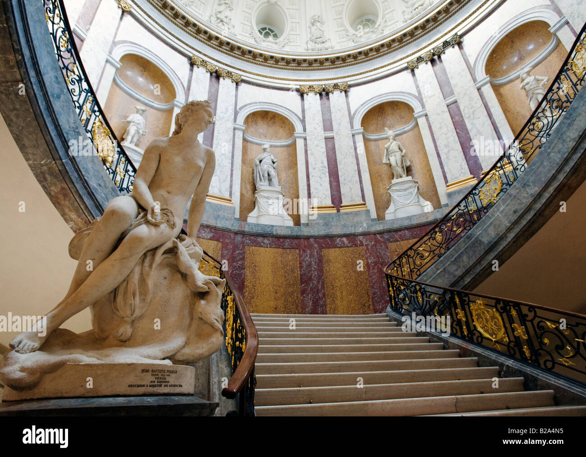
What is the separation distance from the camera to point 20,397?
73.9 inches

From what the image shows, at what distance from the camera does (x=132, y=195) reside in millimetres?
2604

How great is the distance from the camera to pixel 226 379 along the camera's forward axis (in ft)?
9.30

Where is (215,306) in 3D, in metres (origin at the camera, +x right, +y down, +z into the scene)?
(-0.57, 0.57, 2.54)

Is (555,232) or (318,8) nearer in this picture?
(555,232)

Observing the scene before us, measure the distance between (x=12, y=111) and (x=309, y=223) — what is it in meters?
6.92

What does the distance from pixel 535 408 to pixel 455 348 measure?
4.71 ft

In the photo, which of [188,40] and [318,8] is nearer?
[188,40]

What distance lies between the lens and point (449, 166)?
943cm

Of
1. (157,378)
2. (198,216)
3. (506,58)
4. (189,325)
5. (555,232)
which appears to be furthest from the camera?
(506,58)

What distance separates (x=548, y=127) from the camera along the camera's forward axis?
5.29 metres

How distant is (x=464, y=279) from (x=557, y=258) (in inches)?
53.0

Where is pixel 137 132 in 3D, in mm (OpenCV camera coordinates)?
(-4093, -2519, 9156)

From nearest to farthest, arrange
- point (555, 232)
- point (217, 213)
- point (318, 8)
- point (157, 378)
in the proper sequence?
point (157, 378) → point (555, 232) → point (217, 213) → point (318, 8)

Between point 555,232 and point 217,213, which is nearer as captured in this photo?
point 555,232

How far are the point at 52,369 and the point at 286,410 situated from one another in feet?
5.61

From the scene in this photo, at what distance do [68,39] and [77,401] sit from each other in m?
4.41

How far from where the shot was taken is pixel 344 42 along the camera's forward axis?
13188 mm

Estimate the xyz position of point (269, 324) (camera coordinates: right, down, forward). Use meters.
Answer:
(-0.37, 1.52, 5.52)

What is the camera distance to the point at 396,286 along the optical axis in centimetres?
638

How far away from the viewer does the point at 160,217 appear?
2512 mm

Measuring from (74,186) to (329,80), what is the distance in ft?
34.0

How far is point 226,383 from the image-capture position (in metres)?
2.88
